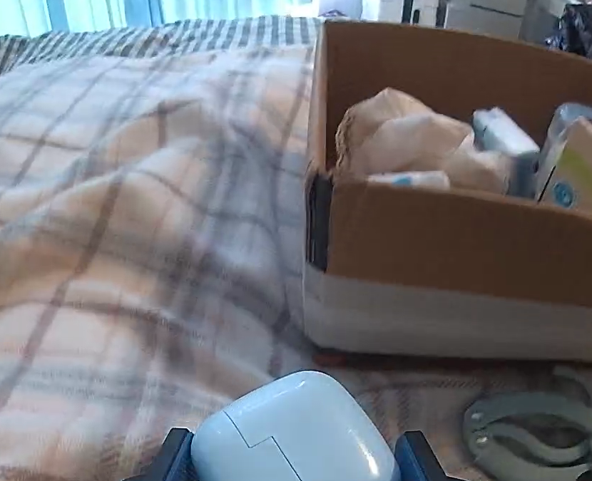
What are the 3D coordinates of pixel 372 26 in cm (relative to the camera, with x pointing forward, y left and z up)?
(25.9, -4.8, 14.2)

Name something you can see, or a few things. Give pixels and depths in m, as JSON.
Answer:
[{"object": "plaid blanket", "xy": [27, 297], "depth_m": 0.166}, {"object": "pale blue case", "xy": [296, 472], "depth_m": 0.091}, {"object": "cardboard box", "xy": [512, 261], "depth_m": 0.141}]

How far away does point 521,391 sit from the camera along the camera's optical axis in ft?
0.58

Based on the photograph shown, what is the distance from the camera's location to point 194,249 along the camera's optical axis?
203 mm

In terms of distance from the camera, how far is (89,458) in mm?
107

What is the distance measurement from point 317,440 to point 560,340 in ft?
0.45

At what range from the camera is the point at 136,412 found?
130mm

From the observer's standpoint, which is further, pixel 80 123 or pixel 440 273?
pixel 80 123

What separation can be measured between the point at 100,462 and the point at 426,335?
0.13 metres

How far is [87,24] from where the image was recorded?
1453 mm

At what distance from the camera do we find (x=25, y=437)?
105 millimetres

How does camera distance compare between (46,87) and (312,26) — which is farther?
(312,26)

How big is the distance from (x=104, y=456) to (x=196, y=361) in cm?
6.1

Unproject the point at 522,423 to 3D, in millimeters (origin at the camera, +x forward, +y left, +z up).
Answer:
(168, -105, -79)

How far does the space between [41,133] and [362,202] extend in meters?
0.27

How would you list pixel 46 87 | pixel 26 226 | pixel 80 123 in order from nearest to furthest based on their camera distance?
pixel 26 226
pixel 80 123
pixel 46 87

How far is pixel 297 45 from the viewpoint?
0.47 metres

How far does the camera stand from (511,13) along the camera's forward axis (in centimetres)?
171.2
